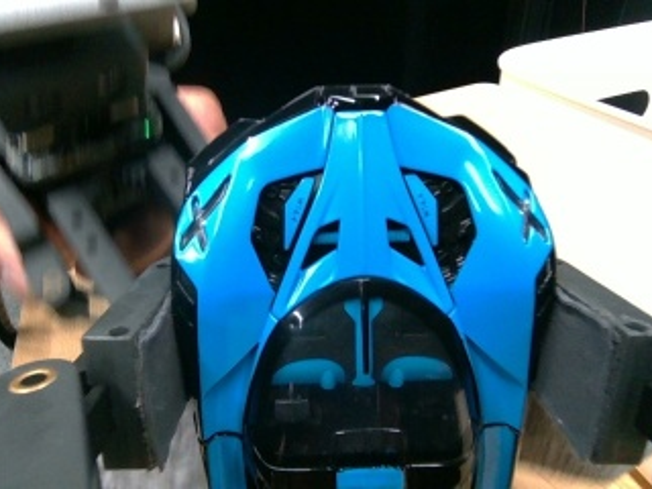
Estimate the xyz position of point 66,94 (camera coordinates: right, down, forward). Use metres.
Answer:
(-0.079, -0.046, 0.132)

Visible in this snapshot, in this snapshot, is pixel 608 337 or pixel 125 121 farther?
pixel 125 121

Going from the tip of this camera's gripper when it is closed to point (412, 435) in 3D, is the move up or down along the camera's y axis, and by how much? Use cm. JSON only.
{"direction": "down", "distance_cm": 2.6}

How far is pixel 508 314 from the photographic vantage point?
0.073 metres

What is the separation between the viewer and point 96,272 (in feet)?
0.407

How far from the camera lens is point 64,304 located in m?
0.120

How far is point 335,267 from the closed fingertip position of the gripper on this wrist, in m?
0.043

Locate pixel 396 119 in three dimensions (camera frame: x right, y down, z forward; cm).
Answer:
(1.1, -2.0, 7.1)

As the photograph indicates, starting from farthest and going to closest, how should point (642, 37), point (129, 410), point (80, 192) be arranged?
point (642, 37) → point (80, 192) → point (129, 410)

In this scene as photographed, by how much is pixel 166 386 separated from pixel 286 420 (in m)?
0.021

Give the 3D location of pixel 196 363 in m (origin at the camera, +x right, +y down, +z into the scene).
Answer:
(-0.022, 0.020, 0.074)

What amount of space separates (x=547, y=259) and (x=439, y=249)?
0.059 feet

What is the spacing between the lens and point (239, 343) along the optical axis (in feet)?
0.237

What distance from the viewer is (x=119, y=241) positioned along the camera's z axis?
156 mm

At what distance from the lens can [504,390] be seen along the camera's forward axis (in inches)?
2.98

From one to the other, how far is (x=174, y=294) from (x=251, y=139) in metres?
0.029

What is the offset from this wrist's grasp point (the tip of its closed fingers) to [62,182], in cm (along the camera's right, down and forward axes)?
(-8.8, -2.6, 2.2)

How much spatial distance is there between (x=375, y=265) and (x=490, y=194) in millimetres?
22

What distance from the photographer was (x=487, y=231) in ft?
0.234

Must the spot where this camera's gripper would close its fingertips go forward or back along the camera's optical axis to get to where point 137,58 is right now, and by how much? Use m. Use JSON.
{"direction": "forward", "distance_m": 0.027}

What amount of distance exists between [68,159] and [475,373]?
0.424ft

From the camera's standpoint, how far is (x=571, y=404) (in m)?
0.074

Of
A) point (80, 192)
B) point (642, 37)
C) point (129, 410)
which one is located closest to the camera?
point (129, 410)

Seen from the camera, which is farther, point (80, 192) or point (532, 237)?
point (80, 192)

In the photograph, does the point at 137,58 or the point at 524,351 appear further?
the point at 137,58

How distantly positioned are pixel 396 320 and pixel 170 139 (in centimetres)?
11.4

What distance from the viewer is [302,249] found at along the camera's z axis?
0.071 metres
